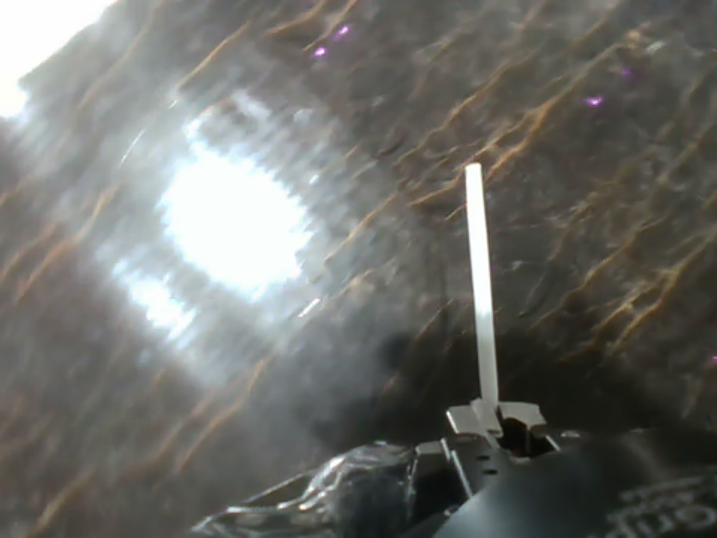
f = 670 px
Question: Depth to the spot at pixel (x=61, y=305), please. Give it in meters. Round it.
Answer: 0.44 meters

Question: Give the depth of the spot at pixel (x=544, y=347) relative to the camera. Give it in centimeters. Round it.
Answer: 47 centimeters

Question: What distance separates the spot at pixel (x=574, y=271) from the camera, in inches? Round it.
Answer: 18 inches

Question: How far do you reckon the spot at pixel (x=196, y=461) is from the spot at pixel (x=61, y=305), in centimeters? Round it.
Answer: 13 centimeters

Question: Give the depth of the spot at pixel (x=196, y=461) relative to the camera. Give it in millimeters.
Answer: 445 millimeters

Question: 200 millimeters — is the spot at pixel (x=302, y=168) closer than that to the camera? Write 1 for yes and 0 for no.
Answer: 0

